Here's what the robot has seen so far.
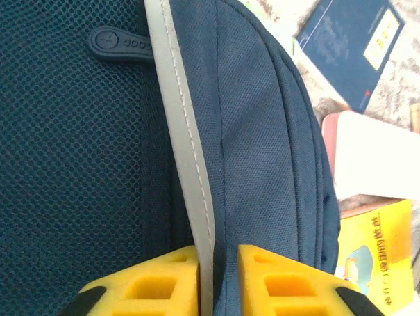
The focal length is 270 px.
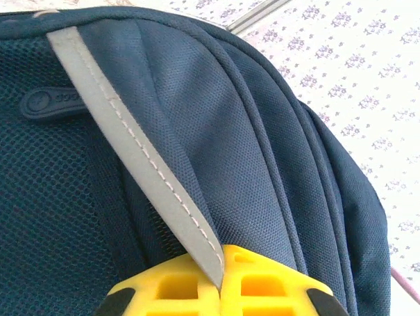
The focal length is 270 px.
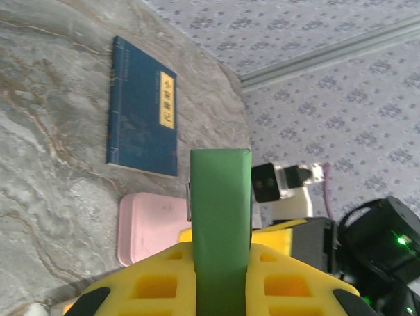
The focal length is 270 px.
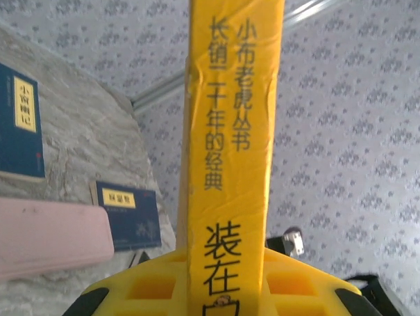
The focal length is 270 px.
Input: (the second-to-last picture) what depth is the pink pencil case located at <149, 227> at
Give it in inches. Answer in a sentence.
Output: The estimated depth of the pink pencil case located at <149, 227> from the camera is 13.7 inches.
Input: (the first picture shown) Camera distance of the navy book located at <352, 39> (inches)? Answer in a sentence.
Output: The camera sees the navy book located at <352, 39> at a depth of 13.2 inches.
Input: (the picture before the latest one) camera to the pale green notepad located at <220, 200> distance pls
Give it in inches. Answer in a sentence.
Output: The camera is separated from the pale green notepad located at <220, 200> by 2.9 inches.
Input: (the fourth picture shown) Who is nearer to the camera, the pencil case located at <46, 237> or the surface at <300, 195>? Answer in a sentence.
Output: Of the pencil case located at <46, 237> and the surface at <300, 195>, the lower depth value goes to the pencil case located at <46, 237>.
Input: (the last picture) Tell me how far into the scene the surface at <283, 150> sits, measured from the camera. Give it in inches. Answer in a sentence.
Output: The surface at <283, 150> has a depth from the camera of 29.3 inches.
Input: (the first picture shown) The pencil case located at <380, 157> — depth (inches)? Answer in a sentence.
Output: The depth of the pencil case located at <380, 157> is 12.8 inches.
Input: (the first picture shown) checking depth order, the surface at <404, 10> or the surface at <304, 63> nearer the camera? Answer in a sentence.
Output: In the comparison between the surface at <404, 10> and the surface at <304, 63>, the closer to the camera is the surface at <304, 63>.
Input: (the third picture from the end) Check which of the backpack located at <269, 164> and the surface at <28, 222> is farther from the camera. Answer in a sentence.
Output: Depth comparison of the backpack located at <269, 164> and the surface at <28, 222>: the farther is the backpack located at <269, 164>.
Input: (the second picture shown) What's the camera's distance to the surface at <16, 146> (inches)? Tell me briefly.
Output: The surface at <16, 146> is at a depth of 3.5 inches.
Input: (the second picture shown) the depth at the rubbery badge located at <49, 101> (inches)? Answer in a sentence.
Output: Relative to the camera, the rubbery badge located at <49, 101> sits at a depth of 3.5 inches.
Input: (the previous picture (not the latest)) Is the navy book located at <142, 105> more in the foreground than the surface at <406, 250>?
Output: Nope.
